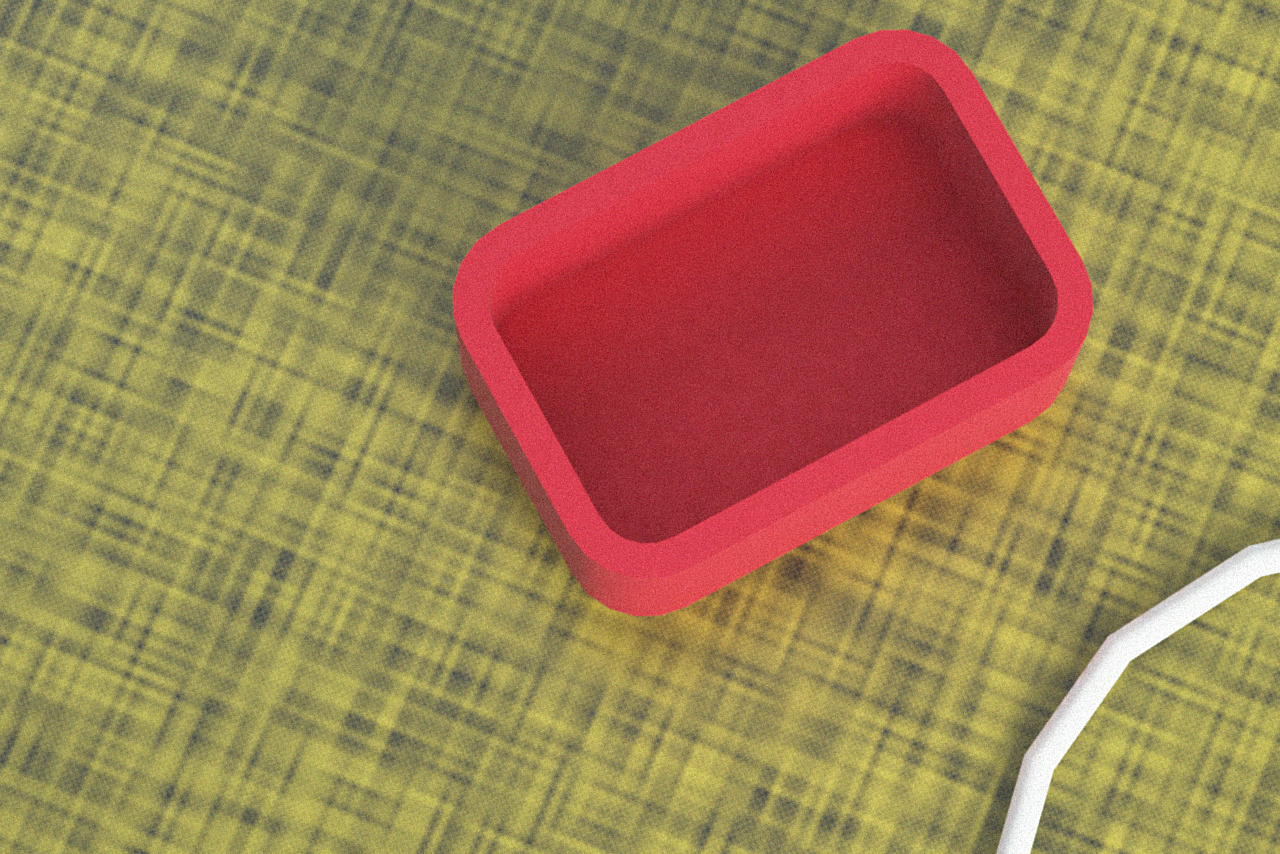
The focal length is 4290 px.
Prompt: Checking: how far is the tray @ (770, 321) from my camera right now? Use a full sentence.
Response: Looking through the camera, the tray @ (770, 321) is about 75 centimetres away.

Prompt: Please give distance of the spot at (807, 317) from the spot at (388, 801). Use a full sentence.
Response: The segment joining the spot at (807, 317) and the spot at (388, 801) has a length of 11 centimetres.

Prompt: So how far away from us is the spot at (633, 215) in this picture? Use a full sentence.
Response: The range from the camera to the spot at (633, 215) is 74 centimetres.

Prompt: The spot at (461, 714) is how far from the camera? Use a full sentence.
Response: Looking through the camera, the spot at (461, 714) is about 74 centimetres away.

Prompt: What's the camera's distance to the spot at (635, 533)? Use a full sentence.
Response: From the viewpoint of this photo, the spot at (635, 533) is 75 centimetres away.

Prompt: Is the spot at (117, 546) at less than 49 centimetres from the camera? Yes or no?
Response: no

